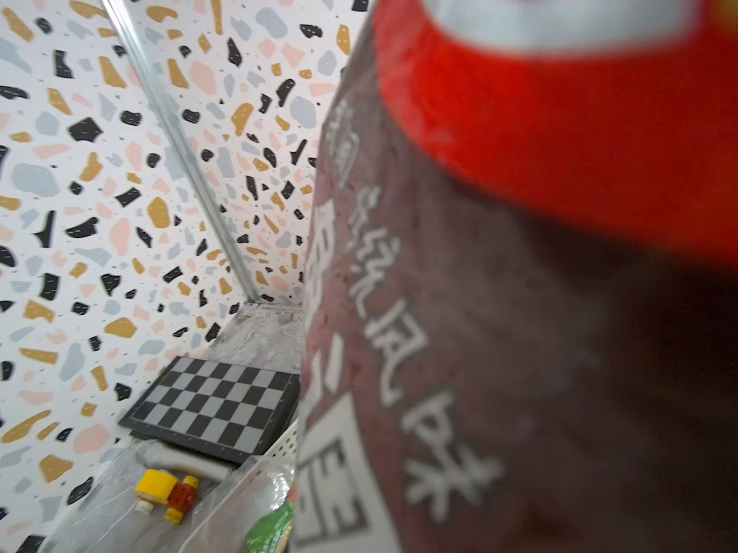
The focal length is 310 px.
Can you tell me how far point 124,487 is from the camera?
52.9cm

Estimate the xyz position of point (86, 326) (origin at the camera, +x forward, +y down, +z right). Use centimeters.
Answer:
(54.7, 8.9, -54.2)

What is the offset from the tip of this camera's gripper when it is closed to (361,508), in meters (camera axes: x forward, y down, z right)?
(-0.029, -0.008, 0.006)

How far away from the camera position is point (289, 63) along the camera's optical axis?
580mm

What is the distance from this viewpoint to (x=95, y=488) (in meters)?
0.56

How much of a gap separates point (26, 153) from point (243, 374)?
0.52 m

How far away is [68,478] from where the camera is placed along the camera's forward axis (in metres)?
0.52

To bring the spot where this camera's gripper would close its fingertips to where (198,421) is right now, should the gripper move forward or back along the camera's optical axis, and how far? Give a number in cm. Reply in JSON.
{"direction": "forward", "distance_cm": 47.7}

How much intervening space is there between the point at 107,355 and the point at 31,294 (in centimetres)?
16.9

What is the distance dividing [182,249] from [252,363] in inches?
12.53

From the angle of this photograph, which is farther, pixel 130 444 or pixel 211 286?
pixel 211 286

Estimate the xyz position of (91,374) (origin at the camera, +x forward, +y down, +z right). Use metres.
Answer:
(0.555, 0.180, -0.543)

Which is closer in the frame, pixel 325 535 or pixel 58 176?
pixel 325 535

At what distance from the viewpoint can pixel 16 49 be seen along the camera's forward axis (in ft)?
1.51

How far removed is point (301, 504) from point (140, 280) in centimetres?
75.6

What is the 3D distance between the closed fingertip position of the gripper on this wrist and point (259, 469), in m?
0.43

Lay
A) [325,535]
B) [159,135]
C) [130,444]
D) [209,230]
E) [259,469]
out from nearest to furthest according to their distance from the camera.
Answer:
[325,535]
[259,469]
[130,444]
[159,135]
[209,230]

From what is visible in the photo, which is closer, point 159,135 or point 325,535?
point 325,535

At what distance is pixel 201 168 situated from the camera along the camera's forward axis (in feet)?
2.49

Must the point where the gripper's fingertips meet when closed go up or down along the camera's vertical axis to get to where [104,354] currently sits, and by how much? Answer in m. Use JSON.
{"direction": "down", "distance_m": 0.094}

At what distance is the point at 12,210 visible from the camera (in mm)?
453

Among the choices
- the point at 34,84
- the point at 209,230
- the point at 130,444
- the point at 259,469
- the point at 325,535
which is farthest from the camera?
the point at 209,230

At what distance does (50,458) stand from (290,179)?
2.221ft

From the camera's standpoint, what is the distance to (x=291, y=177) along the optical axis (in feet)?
2.33

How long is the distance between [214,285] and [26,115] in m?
0.47

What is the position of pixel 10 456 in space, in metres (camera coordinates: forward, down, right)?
(0.445, 0.274, -0.584)

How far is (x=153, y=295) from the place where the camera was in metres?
0.67
